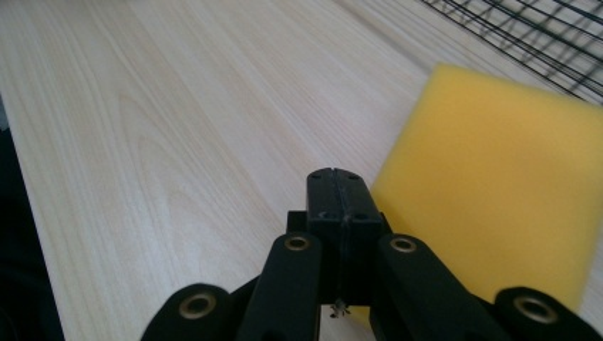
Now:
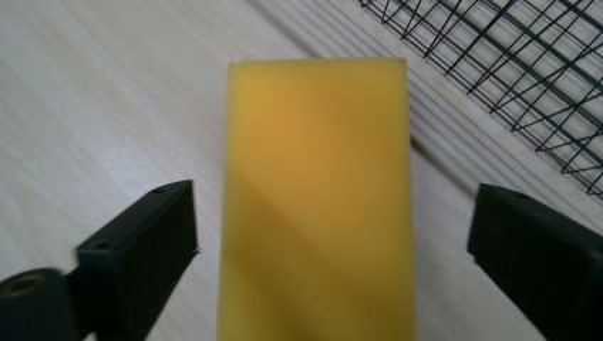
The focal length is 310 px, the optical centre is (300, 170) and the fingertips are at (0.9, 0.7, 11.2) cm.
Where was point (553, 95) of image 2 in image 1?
out of view
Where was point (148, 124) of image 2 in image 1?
[299, 143]
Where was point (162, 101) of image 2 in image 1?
[304, 112]
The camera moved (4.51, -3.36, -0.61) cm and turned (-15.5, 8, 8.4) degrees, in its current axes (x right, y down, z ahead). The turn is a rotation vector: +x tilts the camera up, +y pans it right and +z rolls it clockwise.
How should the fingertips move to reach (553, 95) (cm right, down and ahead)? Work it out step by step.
Match in image 1: out of view, so can't triangulate
Depth ≈ 14.0 cm
Right of the camera = (x - centre x) * depth / focal length = (553 - 300) * 14.0 / 310 = 11.4 cm
Down from the camera = (y - centre y) * depth / focal length = (95 - 170) * 14.0 / 310 = -3.4 cm
Offset = (right, down, depth) - fingertips = (11.4, -3.4, 14.0) - (0.9, 0.7, 11.2) = (10.5, -4.1, 2.8) cm
Between the fingers? no
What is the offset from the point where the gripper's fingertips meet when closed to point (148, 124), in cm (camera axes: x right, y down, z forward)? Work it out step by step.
Match in image 1: (299, 143)
Lens distortion: small
Without the rotation = (299, 143) rotated by (15.5, -8, -8.4) degrees = (243, 57)
Shift in x = 243 - 148 = 95 px
Pixels from centre = 243 - 300 = -57 px
Depth = (focal length * move right - pixels from centre * move ahead) / shift = (310 * 4.51 - (-57) * (-0.61)) / 95 = (1398.1 - 34.77) / 95 = 1363.33 / 95 = 14.4 cm
Right of the camera = (x - centre x) * depth / focal length = (148 - 300) * 14.4 / 310 = -7.1 cm
Down from the camera = (y - centre y) * depth / focal length = (124 - 170) * 14.4 / 310 = -2.1 cm
Offset = (right, down, depth) - fingertips = (-7.1, -2.1, 14.4) - (0.9, 0.7, 11.2) = (-8.0, -2.8, 3.2) cm
Between the fingers? no
